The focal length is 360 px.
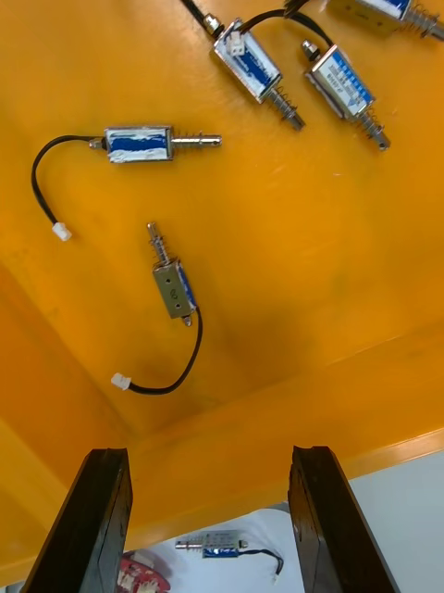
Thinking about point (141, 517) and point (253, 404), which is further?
point (253, 404)

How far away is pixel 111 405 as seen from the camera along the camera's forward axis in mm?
246

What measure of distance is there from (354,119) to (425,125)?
42 millimetres

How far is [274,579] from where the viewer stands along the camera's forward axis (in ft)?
1.077

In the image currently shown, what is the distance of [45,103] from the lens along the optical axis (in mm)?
172

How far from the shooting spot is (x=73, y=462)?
0.198 m

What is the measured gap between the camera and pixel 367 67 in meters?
0.166

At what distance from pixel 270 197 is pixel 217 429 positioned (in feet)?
0.482

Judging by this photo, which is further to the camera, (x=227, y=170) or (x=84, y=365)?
(x=84, y=365)

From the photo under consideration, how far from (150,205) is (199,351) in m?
0.095

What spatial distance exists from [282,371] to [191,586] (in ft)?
0.820

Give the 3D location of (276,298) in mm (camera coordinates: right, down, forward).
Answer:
(37, 7, 214)

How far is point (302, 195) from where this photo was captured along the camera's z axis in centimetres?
19.0

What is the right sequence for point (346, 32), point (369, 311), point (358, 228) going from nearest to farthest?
point (346, 32) < point (358, 228) < point (369, 311)

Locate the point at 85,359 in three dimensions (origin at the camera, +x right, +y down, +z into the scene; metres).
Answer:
(-0.081, 0.046, 0.231)

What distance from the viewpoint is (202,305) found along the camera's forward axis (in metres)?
0.216

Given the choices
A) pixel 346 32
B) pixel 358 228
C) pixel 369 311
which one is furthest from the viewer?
pixel 369 311

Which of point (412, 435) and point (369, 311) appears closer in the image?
point (412, 435)

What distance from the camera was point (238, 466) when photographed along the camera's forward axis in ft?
0.661

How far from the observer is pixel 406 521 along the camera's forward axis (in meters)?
0.301

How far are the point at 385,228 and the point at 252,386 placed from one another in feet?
0.415

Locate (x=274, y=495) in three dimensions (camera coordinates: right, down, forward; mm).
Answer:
(32, 107, 186)

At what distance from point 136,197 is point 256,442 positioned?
0.153 m
